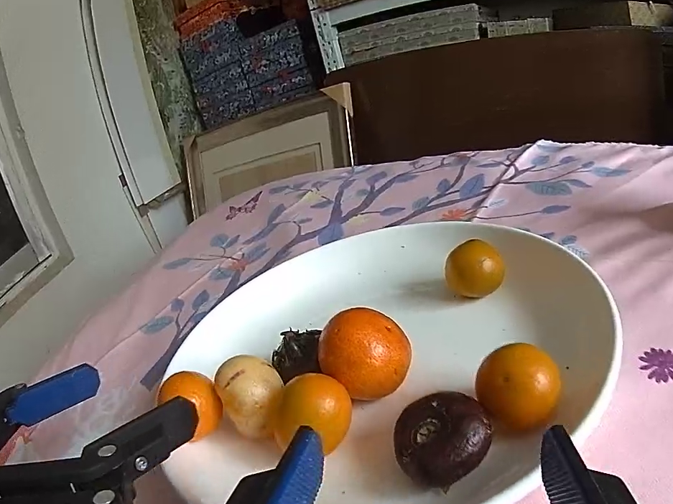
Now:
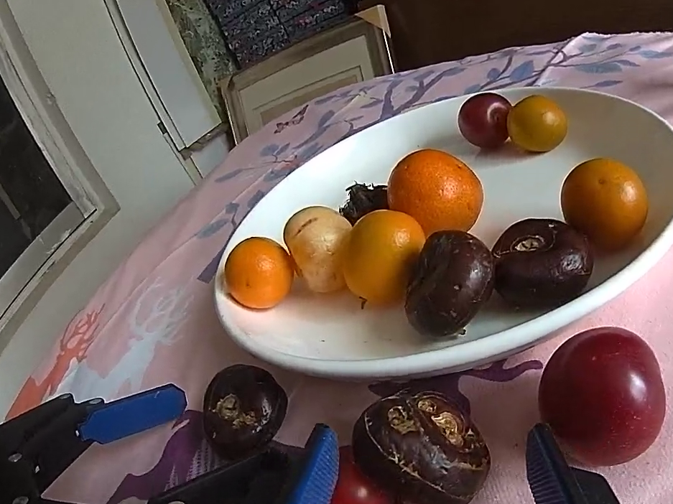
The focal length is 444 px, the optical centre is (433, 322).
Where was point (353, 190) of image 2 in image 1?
[286, 337]
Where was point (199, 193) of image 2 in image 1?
[148, 277]
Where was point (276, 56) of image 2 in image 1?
[241, 122]
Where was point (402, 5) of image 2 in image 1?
[367, 84]
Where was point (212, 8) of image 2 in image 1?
[186, 62]
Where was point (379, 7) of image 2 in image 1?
[345, 85]
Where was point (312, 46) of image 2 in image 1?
[275, 117]
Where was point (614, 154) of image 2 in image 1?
[548, 309]
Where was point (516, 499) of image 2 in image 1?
out of view
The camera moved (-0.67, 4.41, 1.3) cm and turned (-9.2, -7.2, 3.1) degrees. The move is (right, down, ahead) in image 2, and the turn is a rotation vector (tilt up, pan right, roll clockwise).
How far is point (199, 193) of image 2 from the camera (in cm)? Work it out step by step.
Same point in image 1: (148, 277)
Lens distortion: too large to triangulate
Depth by eye ~ 45.8 cm
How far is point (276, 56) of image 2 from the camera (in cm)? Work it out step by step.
Same point in image 1: (241, 122)
Lens distortion: too large to triangulate
Depth by eye ~ 113.0 cm
